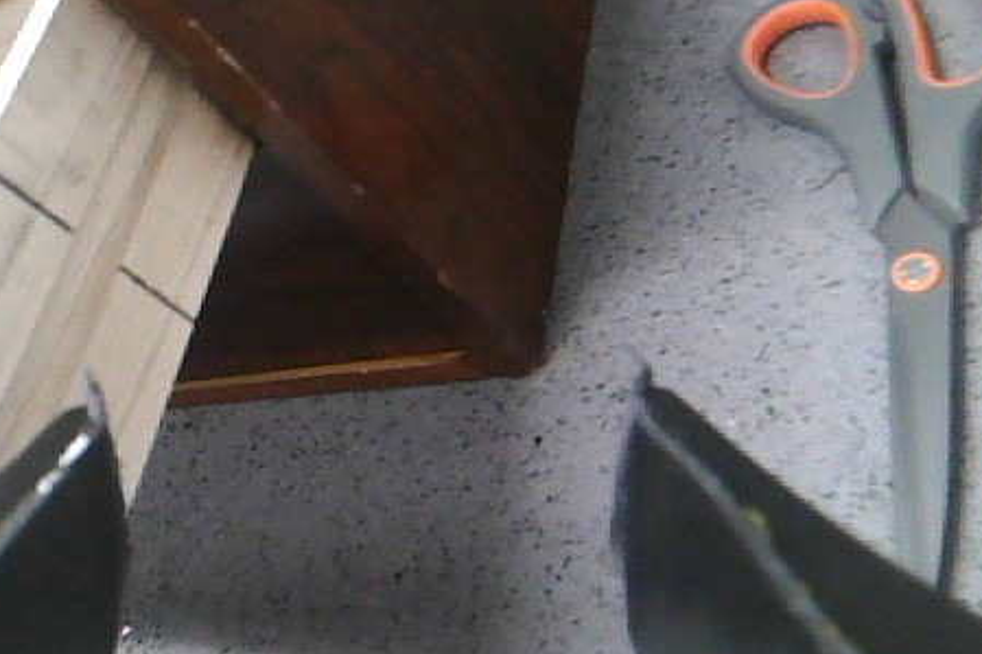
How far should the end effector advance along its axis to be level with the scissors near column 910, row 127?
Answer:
16.3 centimetres.
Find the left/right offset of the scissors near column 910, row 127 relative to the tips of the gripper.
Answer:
Right 14.4 centimetres.
